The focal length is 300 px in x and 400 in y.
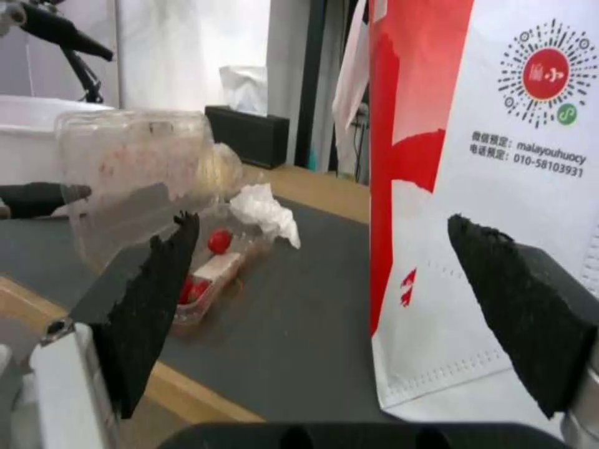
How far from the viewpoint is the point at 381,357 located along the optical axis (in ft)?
0.80

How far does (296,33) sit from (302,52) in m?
0.07

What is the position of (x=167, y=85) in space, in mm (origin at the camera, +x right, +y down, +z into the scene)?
(-439, -343, 995)

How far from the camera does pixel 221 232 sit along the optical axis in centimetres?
37.3

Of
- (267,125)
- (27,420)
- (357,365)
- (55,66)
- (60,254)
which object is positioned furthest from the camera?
(55,66)

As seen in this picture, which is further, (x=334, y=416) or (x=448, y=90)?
(x=334, y=416)

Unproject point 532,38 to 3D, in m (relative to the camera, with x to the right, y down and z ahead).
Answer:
(0.133, -0.079, 0.172)

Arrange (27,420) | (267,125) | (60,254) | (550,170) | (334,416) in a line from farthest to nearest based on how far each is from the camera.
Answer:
(267,125), (60,254), (334,416), (550,170), (27,420)

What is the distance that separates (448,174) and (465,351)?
9.1 centimetres

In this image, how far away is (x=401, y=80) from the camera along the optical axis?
0.23 meters

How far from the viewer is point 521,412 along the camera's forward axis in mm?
198

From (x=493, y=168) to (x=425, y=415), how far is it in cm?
14.0

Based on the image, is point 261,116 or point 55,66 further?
point 55,66

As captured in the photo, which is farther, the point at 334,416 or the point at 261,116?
the point at 261,116

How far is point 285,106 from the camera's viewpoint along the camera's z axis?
40.00 inches

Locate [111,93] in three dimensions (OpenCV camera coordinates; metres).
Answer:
(-0.652, -0.337, 1.037)

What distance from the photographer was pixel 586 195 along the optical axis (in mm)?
168

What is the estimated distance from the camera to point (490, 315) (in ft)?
0.32

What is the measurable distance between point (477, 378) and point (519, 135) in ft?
0.40

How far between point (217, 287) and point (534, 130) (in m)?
0.25

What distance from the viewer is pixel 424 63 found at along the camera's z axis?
0.21 metres

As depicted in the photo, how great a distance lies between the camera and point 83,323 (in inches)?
2.66

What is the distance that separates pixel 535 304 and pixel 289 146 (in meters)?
1.02
